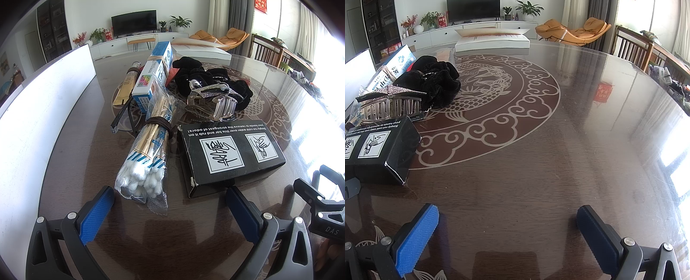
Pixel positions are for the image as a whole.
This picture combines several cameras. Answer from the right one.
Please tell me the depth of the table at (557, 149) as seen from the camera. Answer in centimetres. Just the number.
15.5
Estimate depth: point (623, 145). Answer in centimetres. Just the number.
16.8
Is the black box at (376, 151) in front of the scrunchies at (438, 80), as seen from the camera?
Yes.
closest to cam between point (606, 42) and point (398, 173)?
point (398, 173)
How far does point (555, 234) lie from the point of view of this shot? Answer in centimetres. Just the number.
9.9
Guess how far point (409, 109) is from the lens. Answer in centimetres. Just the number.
16.1
